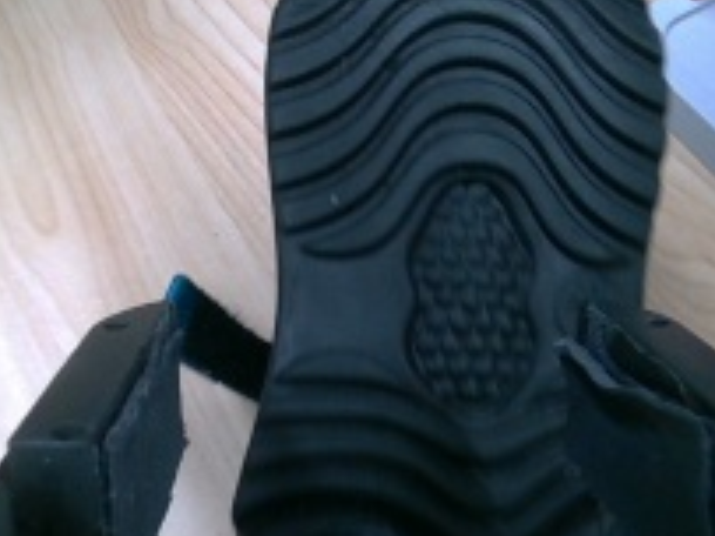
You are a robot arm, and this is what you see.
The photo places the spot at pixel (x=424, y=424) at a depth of 10.3 centimetres.
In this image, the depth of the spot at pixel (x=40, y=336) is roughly 20.4 centimetres.
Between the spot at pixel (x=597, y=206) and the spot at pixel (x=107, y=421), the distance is 8.4 centimetres.
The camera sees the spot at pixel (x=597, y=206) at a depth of 12.4 centimetres.
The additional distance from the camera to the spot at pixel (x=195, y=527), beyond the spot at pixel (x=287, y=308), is 7.1 centimetres.
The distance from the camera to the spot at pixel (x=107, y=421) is 7.2 centimetres.
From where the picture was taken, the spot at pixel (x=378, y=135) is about 13.5 centimetres away.
